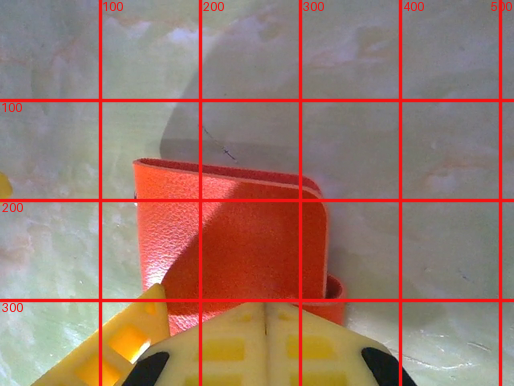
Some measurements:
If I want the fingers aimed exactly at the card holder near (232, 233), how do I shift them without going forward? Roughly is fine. The planar move that aligns the end effector with the card holder near (232, 233) is 0.01 m left and 0.02 m up.
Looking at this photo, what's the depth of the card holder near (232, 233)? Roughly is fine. Along the camera's viewing axis, the card holder near (232, 233) is 0.10 m out.
